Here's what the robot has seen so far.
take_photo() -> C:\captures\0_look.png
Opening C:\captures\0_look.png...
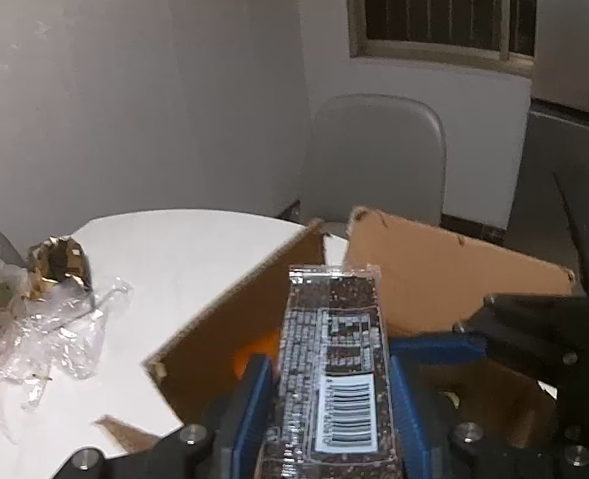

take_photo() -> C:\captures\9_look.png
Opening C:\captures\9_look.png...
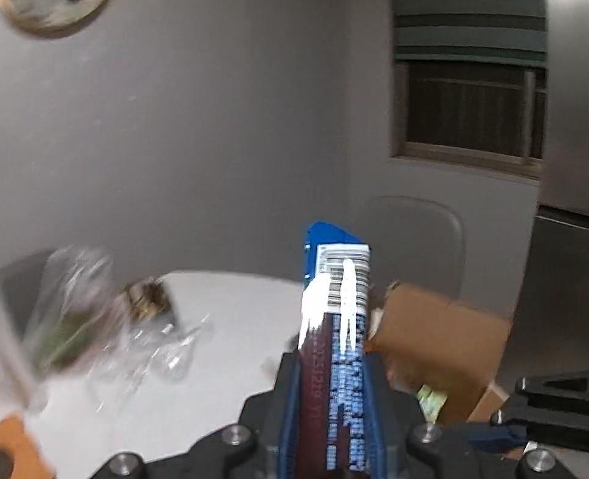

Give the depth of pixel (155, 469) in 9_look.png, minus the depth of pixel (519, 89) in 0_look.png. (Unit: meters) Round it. -1.20 m
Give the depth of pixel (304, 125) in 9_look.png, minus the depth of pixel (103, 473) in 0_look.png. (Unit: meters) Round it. 1.65 m
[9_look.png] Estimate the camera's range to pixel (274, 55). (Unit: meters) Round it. About 1.47 m
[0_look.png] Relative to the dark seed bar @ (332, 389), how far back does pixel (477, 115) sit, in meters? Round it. About 1.33 m
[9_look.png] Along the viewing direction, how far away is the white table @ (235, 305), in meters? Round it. About 0.70 m
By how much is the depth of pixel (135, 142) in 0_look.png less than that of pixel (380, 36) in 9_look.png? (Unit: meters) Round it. 0.63 m
